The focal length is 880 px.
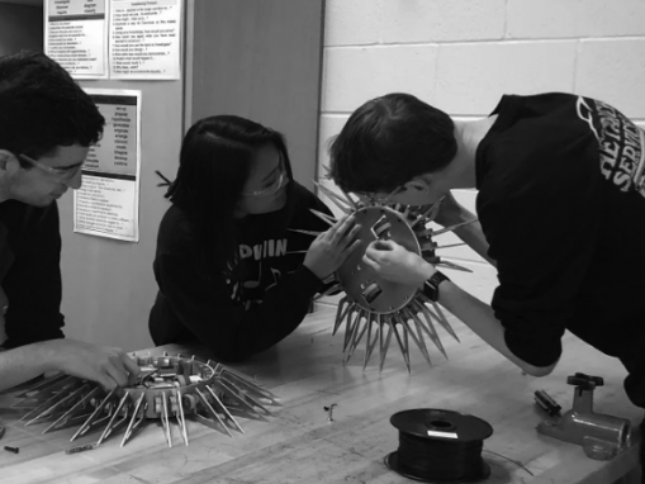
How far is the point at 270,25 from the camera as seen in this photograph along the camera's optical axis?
8.34 ft

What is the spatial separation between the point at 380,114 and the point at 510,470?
2.07 feet

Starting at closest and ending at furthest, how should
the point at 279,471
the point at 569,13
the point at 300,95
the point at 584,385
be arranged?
the point at 279,471 → the point at 584,385 → the point at 569,13 → the point at 300,95

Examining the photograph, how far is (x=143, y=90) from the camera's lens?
8.20 ft

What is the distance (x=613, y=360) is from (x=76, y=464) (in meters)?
1.24

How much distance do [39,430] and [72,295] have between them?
57.5 inches

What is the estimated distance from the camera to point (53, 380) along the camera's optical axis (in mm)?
1550

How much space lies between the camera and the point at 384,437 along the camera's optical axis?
56.4 inches

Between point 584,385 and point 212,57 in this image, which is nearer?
point 584,385

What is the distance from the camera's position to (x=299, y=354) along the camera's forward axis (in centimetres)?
190

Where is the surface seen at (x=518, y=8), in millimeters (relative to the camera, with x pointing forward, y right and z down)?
(2345, 517, -617)

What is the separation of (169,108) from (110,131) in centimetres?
28

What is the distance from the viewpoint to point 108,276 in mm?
2690

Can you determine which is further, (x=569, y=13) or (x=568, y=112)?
(x=569, y=13)

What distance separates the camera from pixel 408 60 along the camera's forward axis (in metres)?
2.56

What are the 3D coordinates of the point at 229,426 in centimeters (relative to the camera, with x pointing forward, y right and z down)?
(144, -15, 30)

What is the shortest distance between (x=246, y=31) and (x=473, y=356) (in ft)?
3.77

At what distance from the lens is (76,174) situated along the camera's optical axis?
148cm

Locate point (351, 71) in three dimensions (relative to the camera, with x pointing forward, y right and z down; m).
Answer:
(2.69, 0.09, -0.52)

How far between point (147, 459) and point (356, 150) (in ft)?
2.07

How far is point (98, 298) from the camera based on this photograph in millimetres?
2721

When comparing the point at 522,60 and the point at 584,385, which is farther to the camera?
the point at 522,60

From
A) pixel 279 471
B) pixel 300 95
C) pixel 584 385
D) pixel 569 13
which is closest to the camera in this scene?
pixel 279 471
